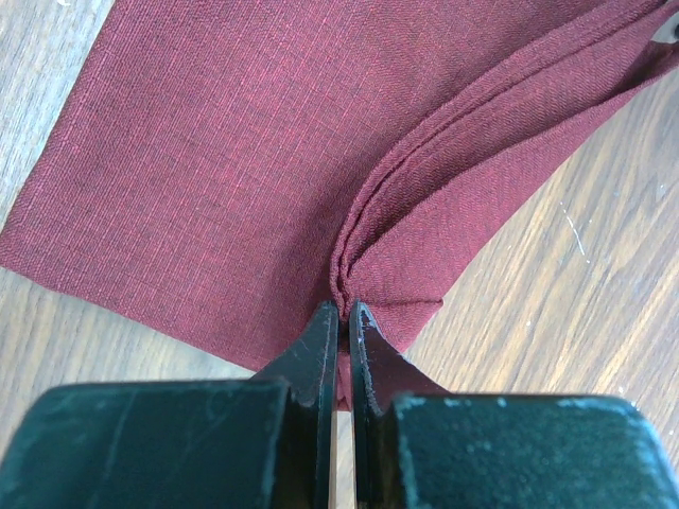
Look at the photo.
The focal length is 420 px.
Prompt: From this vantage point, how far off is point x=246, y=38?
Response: 170 millimetres

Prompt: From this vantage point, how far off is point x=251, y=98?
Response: 175 millimetres

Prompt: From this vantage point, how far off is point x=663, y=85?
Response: 238 millimetres

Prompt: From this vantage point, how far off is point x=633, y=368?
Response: 279 millimetres

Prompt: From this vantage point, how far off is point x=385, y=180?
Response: 183 millimetres

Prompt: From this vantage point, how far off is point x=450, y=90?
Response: 196 millimetres

